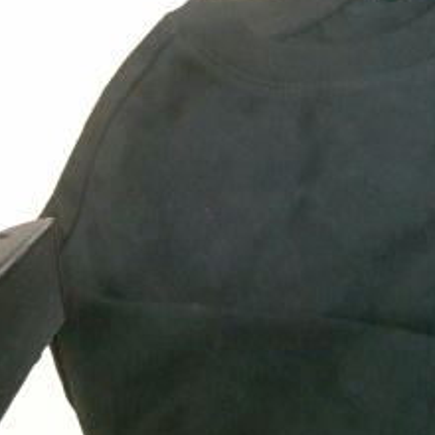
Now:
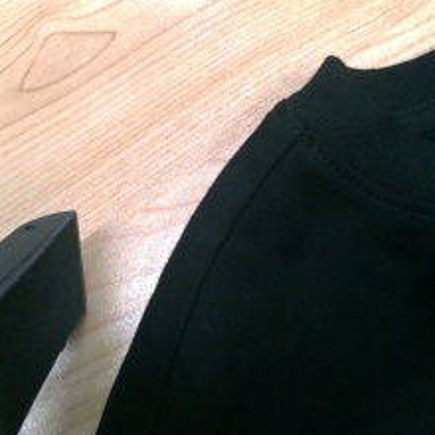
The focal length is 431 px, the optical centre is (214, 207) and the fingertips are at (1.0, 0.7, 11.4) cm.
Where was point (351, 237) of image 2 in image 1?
[216, 104]
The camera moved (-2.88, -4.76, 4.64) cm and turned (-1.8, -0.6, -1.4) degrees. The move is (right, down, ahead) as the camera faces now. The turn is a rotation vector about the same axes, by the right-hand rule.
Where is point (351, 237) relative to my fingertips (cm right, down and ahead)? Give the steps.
In image 1: (216, 104)
Lens distortion: small
Without the rotation = (216, 104) rotated by (1.8, 0.6, 1.4) degrees = (223, 90)
Shift in y = 90 - 237 = -147 px
Pixels from centre = 90 - 207 = -117 px
Depth = (focal length * move down - pixels from centre * move ahead) / shift = (431 * (-4.76) - (-117) * 4.64) / (-147) = (-2051.56 - (-542.88)) / (-147) = -1508.68 / (-147) = 10.3 cm
Right of the camera = (x - centre x) * depth / focal length = (351 - 214) * 10.3 / 431 = 3.3 cm
Down from the camera = (y - centre y) * depth / focal length = (237 - 207) * 10.3 / 431 = 0.7 cm
Offset = (right, down, depth) - fingertips = (3.3, 0.7, 10.3) - (1.0, 0.7, 11.4) = (2.3, 0.0, -1.1) cm
Between the fingers? maybe
